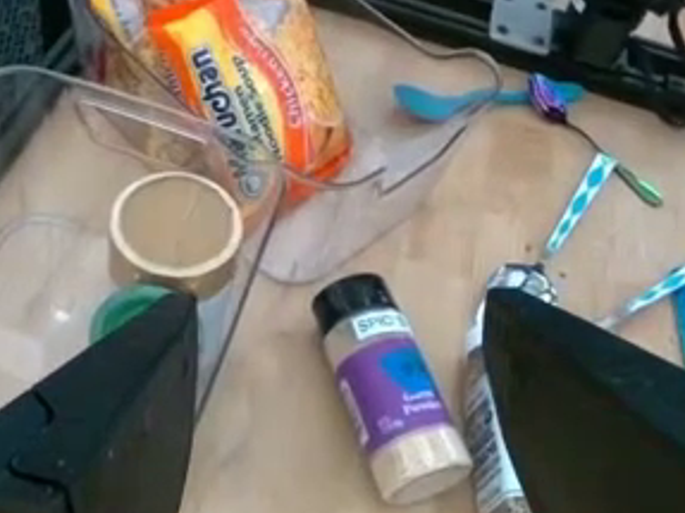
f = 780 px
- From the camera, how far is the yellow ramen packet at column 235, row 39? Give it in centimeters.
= 45.8
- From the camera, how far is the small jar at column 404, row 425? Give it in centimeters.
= 36.6
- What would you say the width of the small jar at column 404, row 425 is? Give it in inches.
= 1.8
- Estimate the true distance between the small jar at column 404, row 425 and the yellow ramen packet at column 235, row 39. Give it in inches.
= 9.3
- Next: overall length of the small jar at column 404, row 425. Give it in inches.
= 4.5
